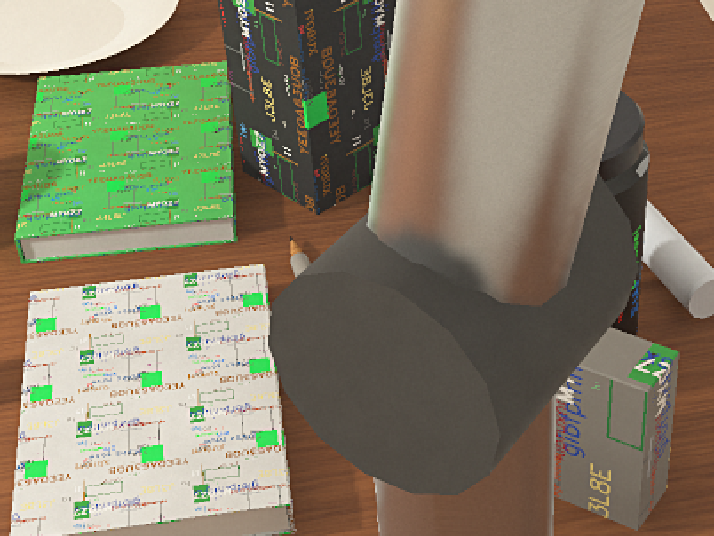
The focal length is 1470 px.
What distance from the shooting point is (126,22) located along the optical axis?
3.437ft

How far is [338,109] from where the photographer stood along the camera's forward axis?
83.2 cm

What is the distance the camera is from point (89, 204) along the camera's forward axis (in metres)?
0.850

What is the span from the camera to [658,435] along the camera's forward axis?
2.056 ft

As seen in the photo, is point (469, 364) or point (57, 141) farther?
point (57, 141)

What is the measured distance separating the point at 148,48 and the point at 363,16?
256 mm

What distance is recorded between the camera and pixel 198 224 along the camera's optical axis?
83.6 centimetres

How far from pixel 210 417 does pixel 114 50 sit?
36.9cm

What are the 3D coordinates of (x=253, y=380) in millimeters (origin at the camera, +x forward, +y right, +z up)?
(719, -50, -55)

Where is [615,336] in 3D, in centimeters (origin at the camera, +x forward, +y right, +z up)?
(62.5, 11.1, -2.9)

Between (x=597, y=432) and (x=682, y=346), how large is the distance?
13.7cm

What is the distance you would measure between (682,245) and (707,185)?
0.100m

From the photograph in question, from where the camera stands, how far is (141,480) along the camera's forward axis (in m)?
0.670

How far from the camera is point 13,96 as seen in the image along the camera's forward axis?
986mm

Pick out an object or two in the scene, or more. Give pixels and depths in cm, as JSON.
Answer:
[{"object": "plate", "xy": [41, 9], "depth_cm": 107.1}, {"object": "box", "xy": [309, 15], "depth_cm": 78.7}, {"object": "book", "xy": [150, 419], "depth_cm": 70.2}]

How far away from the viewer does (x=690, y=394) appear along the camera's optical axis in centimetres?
71.6
